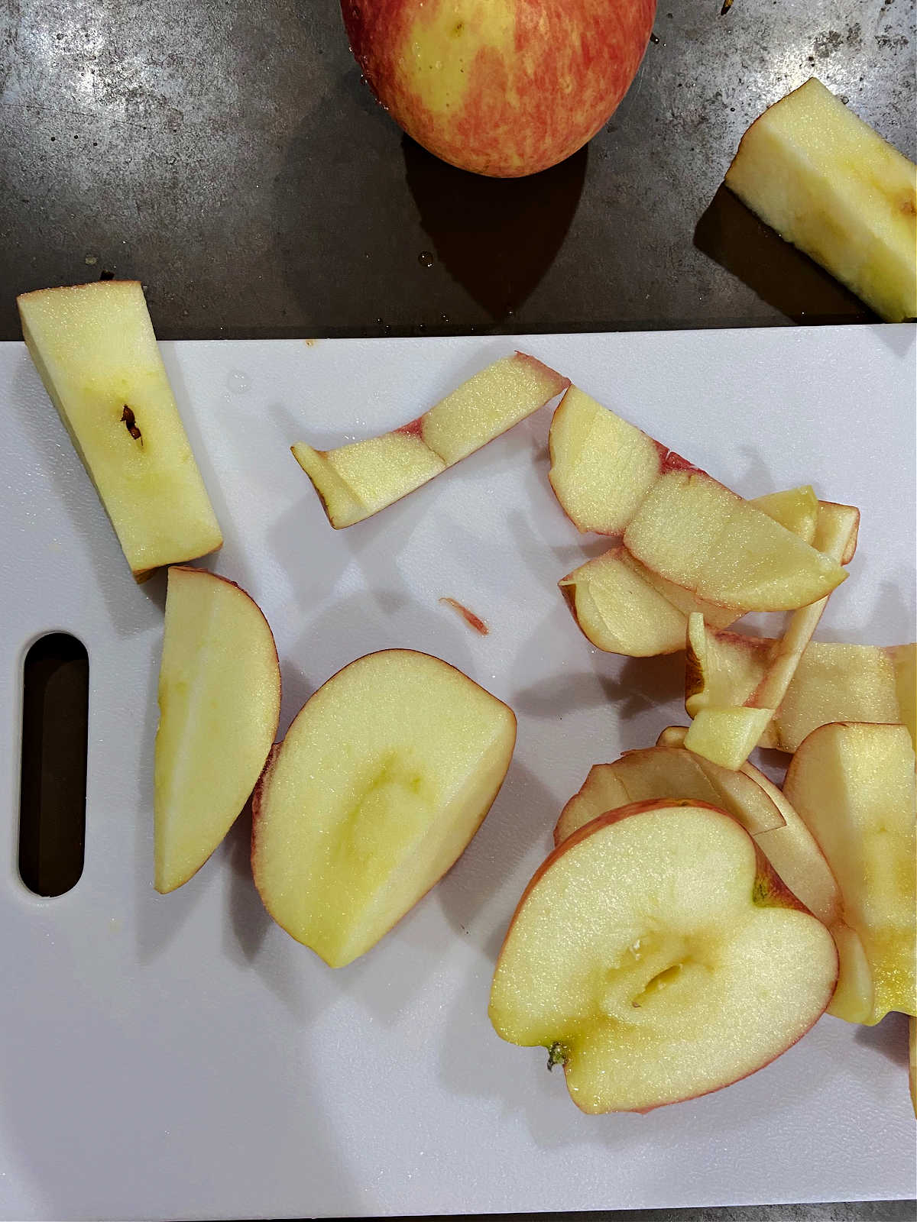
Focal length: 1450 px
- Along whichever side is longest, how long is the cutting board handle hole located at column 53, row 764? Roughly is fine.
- Around 6cm
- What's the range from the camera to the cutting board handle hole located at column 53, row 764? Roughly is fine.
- Around 34cm
